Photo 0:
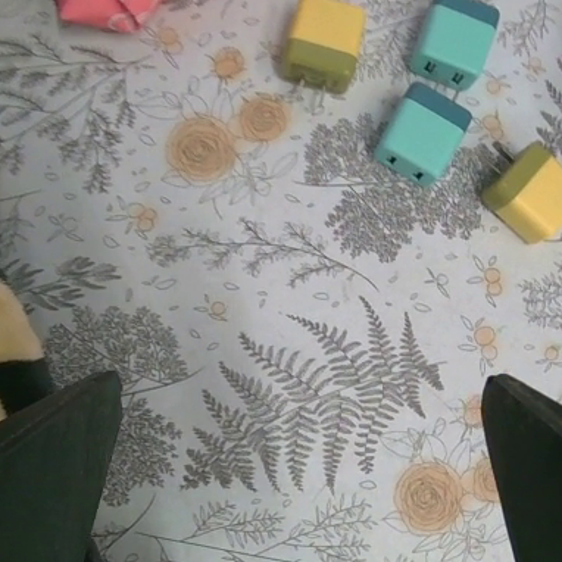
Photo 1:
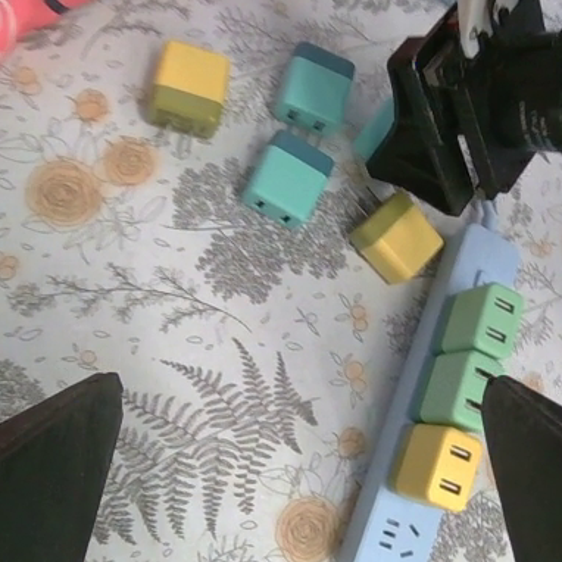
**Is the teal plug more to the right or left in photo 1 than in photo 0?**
left

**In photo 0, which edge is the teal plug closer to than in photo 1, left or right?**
right

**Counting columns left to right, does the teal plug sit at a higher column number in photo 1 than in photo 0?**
no

